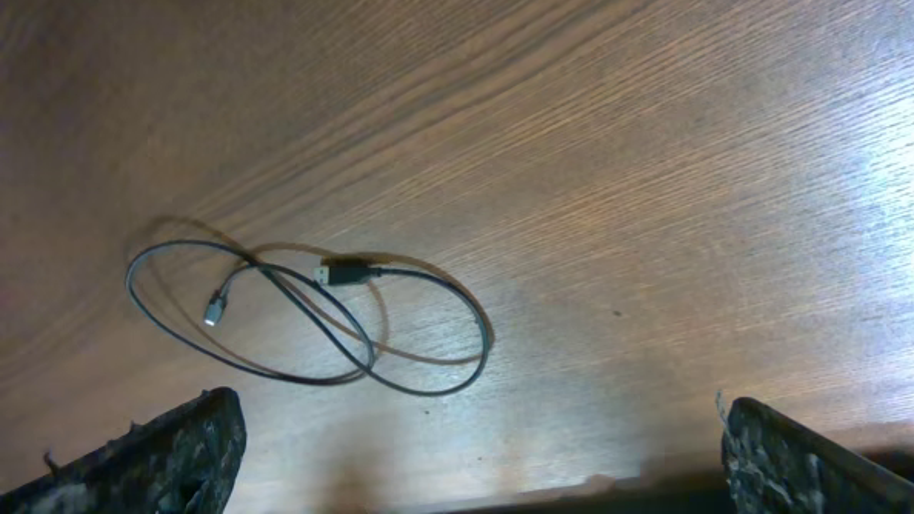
To grasp the small plug at pixel 217,305, the jaws have to slide left.
The gripper's remaining advance to be level with the small plug at pixel 217,305 is 24.7 cm.
